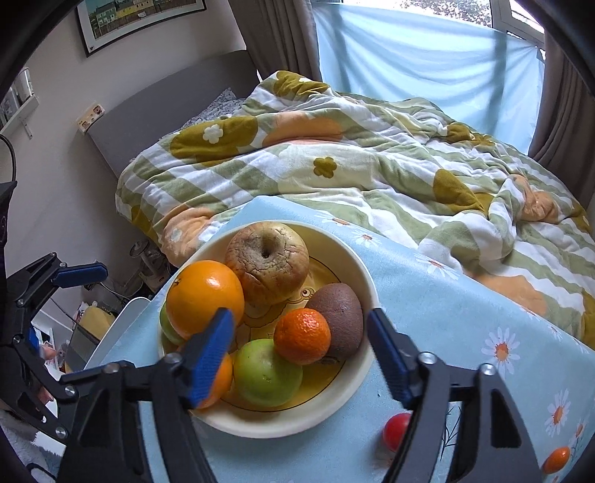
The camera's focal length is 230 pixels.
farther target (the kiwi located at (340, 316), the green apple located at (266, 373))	the kiwi
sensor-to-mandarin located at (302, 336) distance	12.8 centimetres
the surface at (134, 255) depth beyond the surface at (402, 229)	53.2 centimetres
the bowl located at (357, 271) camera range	18.5 centimetres
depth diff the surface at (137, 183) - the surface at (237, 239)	51.2 centimetres
